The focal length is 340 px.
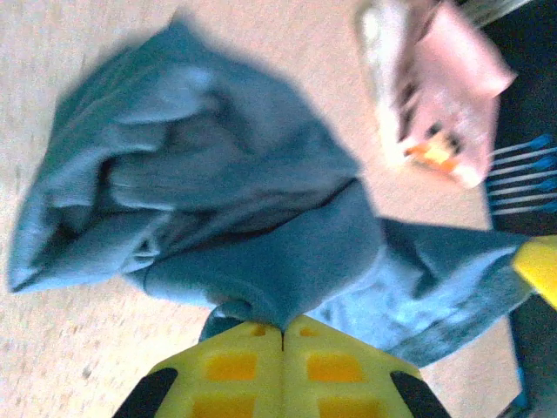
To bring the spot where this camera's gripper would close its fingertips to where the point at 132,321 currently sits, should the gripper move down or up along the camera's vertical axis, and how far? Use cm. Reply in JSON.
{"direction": "down", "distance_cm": 5.6}

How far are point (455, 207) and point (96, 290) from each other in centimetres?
52.5

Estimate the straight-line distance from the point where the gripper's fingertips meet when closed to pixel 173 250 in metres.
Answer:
0.061

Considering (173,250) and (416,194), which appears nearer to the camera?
(173,250)

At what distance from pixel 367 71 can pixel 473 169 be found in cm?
22.5

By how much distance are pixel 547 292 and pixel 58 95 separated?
0.339 m

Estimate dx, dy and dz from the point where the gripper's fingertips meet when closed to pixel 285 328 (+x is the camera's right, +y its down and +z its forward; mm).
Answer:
(0, -6, -13)

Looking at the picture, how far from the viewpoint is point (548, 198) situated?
55.6cm

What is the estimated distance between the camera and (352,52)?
0.458m

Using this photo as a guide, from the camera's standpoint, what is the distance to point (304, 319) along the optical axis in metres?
0.086

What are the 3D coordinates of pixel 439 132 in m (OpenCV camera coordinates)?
(0.221, -0.103, 0.460)

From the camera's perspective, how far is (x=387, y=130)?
1.495 ft

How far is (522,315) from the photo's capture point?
59.8 centimetres

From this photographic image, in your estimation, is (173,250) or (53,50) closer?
(173,250)

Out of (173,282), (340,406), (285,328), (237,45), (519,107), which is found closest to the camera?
(340,406)

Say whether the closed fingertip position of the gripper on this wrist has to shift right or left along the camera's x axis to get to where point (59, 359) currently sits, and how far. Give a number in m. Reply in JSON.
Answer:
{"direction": "left", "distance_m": 0.157}

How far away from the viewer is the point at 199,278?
11.6cm

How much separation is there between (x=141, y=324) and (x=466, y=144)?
49.1 centimetres

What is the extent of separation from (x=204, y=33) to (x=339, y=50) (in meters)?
0.191

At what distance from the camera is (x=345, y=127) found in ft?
1.413

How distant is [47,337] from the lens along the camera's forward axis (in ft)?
0.777

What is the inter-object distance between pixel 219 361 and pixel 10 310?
235mm

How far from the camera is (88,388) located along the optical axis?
9.69 inches

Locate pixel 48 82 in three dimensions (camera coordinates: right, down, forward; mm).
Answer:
(-176, -97, 256)

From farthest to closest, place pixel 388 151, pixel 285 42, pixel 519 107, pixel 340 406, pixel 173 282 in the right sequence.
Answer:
1. pixel 519 107
2. pixel 388 151
3. pixel 285 42
4. pixel 173 282
5. pixel 340 406

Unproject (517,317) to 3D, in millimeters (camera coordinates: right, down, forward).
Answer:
(431, 196, 604)

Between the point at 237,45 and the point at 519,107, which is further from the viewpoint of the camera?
the point at 519,107
